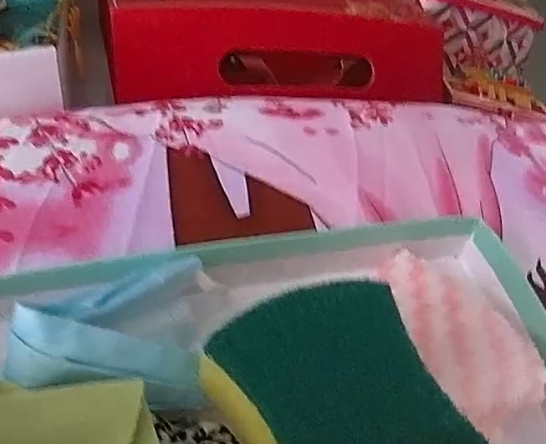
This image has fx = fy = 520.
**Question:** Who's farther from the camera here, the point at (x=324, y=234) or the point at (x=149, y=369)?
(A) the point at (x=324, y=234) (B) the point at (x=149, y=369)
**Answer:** A

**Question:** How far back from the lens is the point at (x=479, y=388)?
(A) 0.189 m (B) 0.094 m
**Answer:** A

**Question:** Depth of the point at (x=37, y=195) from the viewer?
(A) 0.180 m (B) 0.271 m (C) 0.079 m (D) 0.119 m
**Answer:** B

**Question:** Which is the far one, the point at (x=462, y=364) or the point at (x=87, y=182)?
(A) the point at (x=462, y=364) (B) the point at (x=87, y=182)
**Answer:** B

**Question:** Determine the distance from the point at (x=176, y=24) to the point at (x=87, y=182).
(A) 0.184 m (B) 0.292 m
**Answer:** A

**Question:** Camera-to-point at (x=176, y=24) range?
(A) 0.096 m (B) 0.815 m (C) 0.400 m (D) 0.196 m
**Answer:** C

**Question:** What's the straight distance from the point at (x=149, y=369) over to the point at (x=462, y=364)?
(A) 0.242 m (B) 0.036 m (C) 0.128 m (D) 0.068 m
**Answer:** C

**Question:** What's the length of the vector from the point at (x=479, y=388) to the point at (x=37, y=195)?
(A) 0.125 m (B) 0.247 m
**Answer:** B

